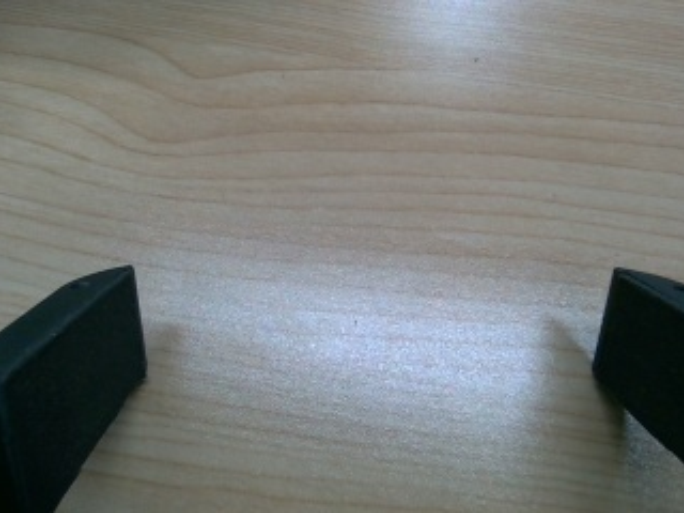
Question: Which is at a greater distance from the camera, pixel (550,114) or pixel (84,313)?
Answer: Pixel (550,114).

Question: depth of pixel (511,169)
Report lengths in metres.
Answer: 0.159m.

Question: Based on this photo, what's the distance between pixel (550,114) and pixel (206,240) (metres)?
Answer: 0.130m.

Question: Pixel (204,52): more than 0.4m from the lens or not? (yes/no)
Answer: No.

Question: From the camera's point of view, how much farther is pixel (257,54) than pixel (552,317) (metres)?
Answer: 0.048m.

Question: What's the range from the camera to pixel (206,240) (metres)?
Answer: 0.143m.

